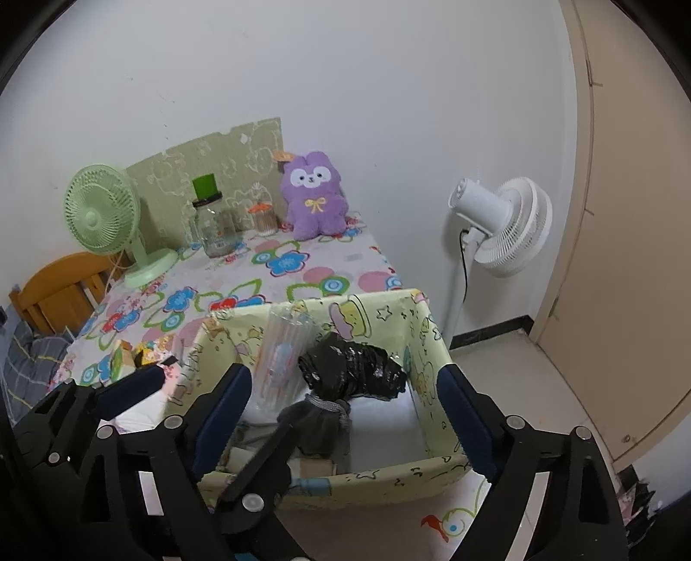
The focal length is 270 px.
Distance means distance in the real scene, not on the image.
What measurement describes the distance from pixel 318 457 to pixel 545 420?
1106mm

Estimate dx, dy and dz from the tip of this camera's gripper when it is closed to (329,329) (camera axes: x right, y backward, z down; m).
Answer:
(-0.013, -0.104, -0.007)

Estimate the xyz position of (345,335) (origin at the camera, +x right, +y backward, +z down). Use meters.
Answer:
(0.002, -0.236, 0.035)

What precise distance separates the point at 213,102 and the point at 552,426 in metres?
1.565

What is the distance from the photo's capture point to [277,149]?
56.6 cm

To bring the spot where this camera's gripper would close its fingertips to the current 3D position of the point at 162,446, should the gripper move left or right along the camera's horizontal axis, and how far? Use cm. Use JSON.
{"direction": "left", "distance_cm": 5.5}

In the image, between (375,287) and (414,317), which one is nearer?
(414,317)

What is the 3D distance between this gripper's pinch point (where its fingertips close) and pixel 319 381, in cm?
6.9

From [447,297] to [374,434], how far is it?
32.12 inches

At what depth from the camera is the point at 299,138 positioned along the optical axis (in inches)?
22.00

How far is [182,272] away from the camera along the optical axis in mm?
523

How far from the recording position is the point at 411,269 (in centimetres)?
83.0

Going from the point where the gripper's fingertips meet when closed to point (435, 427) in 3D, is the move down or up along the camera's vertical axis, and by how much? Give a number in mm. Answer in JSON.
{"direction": "down", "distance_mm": 58}

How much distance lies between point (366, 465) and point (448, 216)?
0.741m

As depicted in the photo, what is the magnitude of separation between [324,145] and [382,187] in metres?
0.191

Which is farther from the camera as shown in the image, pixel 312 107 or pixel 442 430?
pixel 312 107

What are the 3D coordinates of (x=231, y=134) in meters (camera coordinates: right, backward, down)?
(-0.272, -0.518, -0.393)

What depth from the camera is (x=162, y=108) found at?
0.421 m

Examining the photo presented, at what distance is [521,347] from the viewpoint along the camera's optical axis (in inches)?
43.25

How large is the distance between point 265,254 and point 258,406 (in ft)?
1.165

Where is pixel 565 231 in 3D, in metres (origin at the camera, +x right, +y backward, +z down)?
(0.913, -0.789, -0.267)

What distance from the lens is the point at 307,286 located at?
416 millimetres

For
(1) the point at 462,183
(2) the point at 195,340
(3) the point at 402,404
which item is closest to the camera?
(2) the point at 195,340

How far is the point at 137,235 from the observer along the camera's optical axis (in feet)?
1.639

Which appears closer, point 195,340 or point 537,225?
point 195,340

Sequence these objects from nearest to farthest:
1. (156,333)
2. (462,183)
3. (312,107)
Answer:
(156,333) < (312,107) < (462,183)

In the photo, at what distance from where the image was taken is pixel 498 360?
106.9 centimetres
